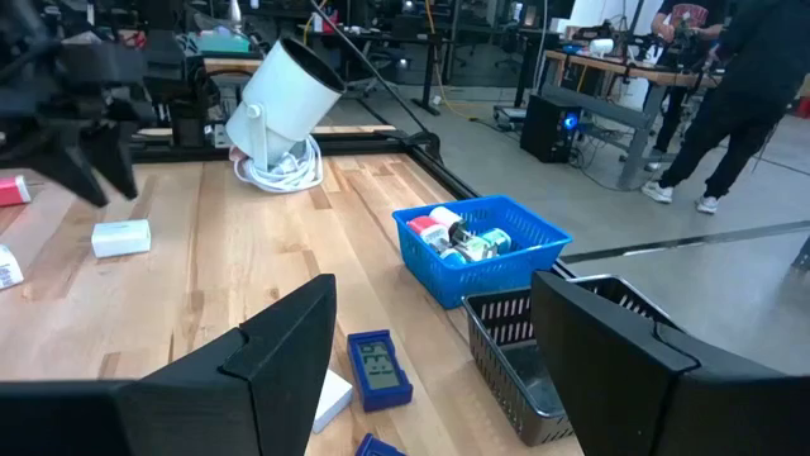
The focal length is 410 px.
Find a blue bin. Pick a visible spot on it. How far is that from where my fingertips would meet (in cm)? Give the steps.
Where the fingertips would meet: at (443, 298), depth ~ 10.9 cm
Blue bin: at (501, 272), depth ~ 38.2 cm
Ahead = object depth - fingertip depth = 38.2 - 10.9 = 27.3 cm
Right of the fingertips ~ 8.0 cm
Down from the fingertips ~ 2.3 cm
Total distance = sqrt(ahead**2 + right**2 + down**2) = sqrt(27.3**2 + 8.0**2 + 2.3**2) = 28.5 cm
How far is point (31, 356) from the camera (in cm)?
30.1
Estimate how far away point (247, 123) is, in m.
0.573
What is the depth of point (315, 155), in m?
0.665
